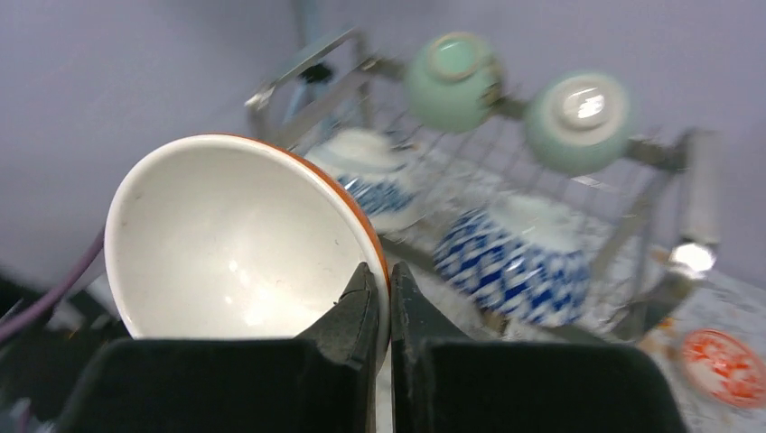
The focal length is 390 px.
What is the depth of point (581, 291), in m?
0.263
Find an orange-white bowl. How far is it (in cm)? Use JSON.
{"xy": [240, 238], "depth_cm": 17.5}
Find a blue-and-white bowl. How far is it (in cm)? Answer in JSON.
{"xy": [509, 256], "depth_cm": 25.4}
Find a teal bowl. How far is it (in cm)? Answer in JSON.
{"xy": [453, 76], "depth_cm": 40.1}
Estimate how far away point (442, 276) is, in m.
0.277
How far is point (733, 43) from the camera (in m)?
0.528
